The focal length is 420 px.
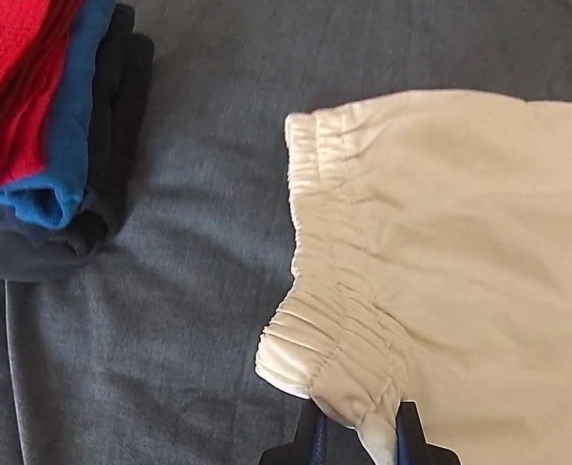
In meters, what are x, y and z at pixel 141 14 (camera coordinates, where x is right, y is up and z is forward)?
(-0.145, 0.213, 0.346)

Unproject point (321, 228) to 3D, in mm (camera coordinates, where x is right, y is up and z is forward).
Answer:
(20, 2, 241)

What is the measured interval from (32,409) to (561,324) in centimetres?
32.7

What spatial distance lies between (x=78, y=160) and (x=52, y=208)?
0.025 m

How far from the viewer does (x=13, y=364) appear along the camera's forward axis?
8.17 inches

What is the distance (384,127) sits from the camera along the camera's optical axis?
0.911 ft

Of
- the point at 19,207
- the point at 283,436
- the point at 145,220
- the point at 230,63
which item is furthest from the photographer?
the point at 230,63

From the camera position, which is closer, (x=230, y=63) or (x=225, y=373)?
(x=225, y=373)

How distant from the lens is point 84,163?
185 millimetres

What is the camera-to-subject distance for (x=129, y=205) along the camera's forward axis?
0.267 meters

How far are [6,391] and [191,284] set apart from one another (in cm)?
14.1

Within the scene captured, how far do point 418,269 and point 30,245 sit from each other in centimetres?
23.4

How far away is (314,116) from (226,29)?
0.132 metres

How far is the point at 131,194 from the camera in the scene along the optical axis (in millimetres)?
270

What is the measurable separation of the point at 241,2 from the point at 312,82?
13.1 centimetres

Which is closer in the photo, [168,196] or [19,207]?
[19,207]

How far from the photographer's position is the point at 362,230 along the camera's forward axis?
24.5cm

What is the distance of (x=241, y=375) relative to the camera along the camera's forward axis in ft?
0.708

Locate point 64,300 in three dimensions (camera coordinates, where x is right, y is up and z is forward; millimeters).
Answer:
(-145, -36, 239)

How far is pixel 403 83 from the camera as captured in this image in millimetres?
306

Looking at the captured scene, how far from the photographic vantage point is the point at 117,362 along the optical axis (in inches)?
8.59

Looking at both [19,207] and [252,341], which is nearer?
[19,207]

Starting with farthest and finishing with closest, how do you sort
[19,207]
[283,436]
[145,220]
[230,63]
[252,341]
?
[230,63], [145,220], [252,341], [283,436], [19,207]
